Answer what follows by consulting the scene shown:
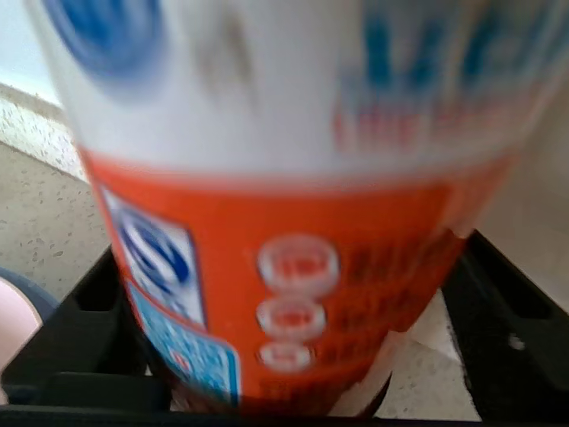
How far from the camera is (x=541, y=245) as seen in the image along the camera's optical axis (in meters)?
0.174

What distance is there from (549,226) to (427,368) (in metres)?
0.088

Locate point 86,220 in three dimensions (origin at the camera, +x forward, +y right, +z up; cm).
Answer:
(24.9, -13.2, -0.5)

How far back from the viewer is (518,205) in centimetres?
16.9

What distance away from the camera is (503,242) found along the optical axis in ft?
0.598

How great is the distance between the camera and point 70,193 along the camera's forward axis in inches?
10.52

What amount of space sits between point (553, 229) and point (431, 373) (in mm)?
88

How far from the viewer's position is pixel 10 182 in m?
0.267

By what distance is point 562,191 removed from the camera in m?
0.158

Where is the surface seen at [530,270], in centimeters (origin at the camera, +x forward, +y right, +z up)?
(18.3, 11.5, -2.7)

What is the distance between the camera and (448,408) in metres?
0.182

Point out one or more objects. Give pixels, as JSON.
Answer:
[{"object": "bottle", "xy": [271, 237]}]

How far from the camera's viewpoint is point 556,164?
154 millimetres
